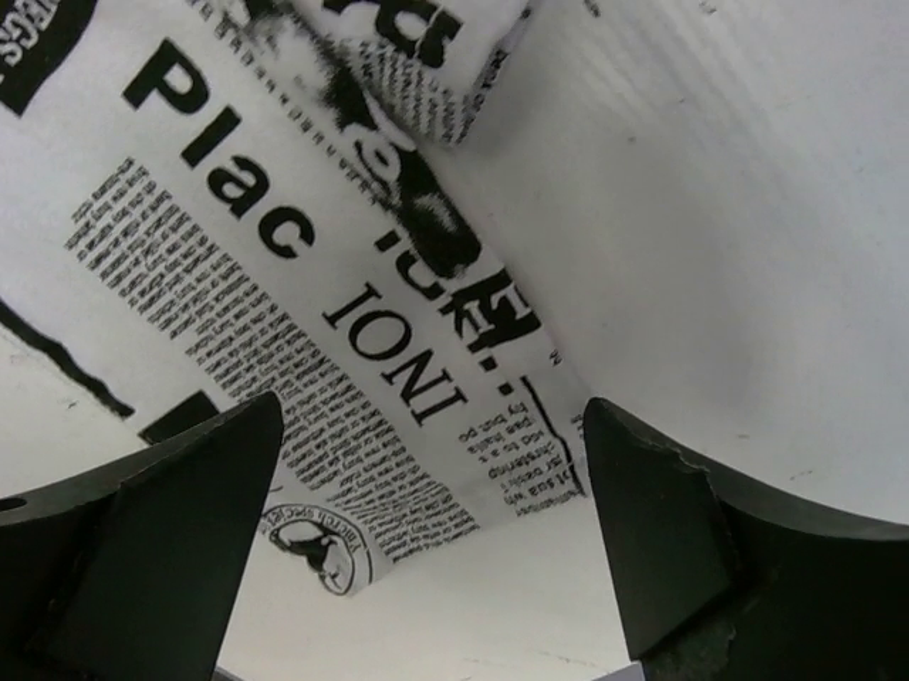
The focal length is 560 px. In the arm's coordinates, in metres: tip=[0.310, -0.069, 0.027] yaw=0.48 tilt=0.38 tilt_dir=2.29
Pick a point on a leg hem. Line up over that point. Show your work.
Leg hem: pixel (355, 371)
Where the gripper would land: (438, 380)
Offset right in the picture ≈ -0.025 m
Offset up in the picture ≈ 0.002 m
Picture right, in the arm's axes = (cos(yaw), sin(yaw)) = (cos(0.48), sin(0.48)) = (0.887, 0.462)
Picture up, in the arm's axes = (-sin(yaw), cos(yaw)) = (-0.462, 0.887)
Move = offset right × picture right + offset up × picture up = -0.025 × (0.887, 0.462) + 0.002 × (-0.462, 0.887) = (-0.023, -0.010) m
Target = tip + move = (0.310, -0.069) + (-0.023, -0.010) = (0.287, -0.079) m
Distance to move = √((-0.023)² + (-0.010)²) = 0.025 m
Lined up to begin with (within 0.02 m)? 0.025 ≥ 0.02, so no
